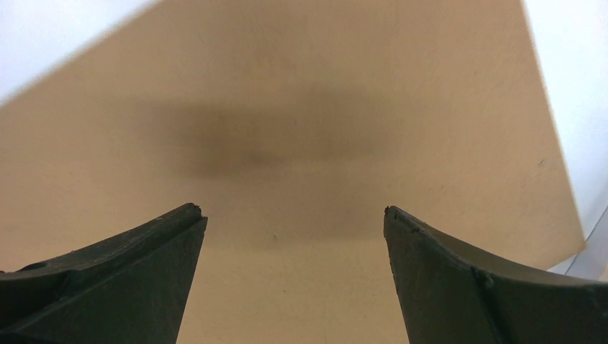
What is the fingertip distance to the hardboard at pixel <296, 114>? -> The gap is 65 millimetres.
